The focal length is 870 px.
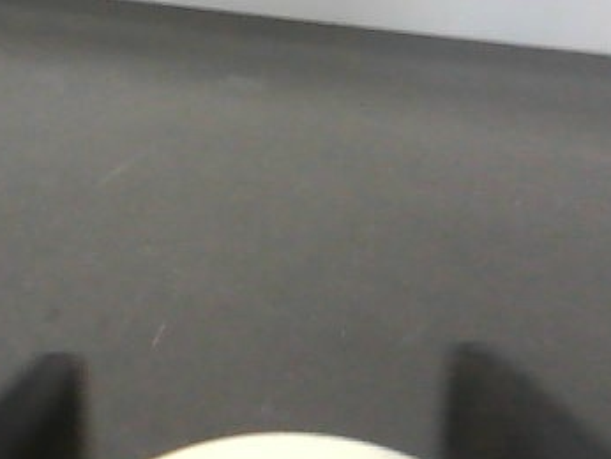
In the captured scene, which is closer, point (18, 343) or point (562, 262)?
point (18, 343)

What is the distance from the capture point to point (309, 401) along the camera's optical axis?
29.0 cm

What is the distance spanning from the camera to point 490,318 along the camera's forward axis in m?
0.337

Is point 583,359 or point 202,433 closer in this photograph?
point 202,433

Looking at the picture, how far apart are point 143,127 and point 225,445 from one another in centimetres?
34.9

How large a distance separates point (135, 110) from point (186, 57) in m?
0.109

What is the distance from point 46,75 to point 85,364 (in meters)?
0.320

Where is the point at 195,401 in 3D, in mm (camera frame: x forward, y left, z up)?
(287, 36, -56)

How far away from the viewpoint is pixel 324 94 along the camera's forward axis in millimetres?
551

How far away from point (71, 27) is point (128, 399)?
456mm

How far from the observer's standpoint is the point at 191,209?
407mm

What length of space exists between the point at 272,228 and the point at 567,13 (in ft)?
1.156

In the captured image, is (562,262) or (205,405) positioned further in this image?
(562,262)

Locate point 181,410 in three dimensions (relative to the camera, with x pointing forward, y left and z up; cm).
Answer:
(28.3, 4.0, -5.8)

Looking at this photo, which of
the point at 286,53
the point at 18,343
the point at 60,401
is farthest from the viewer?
the point at 286,53

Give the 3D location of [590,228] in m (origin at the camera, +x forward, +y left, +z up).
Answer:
(0.403, -0.128, 0.001)

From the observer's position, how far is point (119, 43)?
637mm

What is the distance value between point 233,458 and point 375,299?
0.605 ft

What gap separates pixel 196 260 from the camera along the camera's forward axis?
0.365m

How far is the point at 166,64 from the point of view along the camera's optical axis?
0.595 m

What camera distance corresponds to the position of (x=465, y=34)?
66.8 cm

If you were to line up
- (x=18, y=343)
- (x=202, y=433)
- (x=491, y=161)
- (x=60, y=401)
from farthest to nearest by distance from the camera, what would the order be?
1. (x=491, y=161)
2. (x=18, y=343)
3. (x=202, y=433)
4. (x=60, y=401)

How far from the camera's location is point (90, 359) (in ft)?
0.998
